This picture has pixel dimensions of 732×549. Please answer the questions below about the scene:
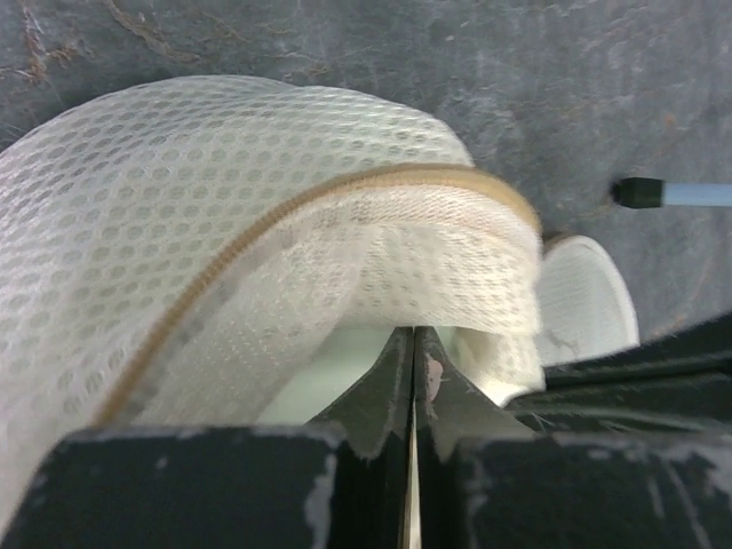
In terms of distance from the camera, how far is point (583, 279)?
0.27 meters

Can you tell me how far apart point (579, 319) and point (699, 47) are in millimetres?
253

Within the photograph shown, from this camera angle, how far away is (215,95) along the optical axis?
0.14 meters

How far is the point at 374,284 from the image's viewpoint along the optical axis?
13.0 centimetres

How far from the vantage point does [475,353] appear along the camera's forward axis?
0.14m

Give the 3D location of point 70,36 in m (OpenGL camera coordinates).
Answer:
(-0.081, 0.066, -0.145)

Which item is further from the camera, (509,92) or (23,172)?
(509,92)

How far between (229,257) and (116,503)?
0.258 feet

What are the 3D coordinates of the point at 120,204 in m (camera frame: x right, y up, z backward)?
(-0.055, 0.016, -0.118)

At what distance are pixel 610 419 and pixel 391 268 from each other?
8.3cm

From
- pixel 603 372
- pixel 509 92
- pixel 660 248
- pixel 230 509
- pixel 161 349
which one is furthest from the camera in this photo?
pixel 660 248

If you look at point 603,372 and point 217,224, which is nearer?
point 217,224

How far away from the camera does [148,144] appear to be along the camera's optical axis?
0.12m

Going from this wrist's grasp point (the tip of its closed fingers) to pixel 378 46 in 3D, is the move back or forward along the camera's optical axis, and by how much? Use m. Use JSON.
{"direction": "forward", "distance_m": 0.049}

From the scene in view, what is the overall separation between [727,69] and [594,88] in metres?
0.21

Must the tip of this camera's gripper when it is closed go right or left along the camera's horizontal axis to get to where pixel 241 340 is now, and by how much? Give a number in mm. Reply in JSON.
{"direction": "left", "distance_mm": 42}

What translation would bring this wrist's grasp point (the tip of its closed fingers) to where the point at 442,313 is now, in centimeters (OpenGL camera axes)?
(0.6, 0.8, 1.6)

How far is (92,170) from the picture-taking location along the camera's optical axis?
0.12 metres

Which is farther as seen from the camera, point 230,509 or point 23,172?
point 23,172

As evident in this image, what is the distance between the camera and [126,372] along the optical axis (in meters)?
0.10

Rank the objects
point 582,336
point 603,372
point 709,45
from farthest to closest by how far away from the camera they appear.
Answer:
point 709,45, point 582,336, point 603,372

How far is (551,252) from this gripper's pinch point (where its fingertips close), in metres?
0.14

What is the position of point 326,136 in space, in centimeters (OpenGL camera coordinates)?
(-1.0, 3.5, -12.7)

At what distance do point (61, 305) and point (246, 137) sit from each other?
0.06 metres

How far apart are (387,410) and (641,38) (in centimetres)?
33.6

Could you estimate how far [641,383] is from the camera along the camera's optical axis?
140 millimetres

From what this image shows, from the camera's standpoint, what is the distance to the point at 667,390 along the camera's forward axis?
0.13 m
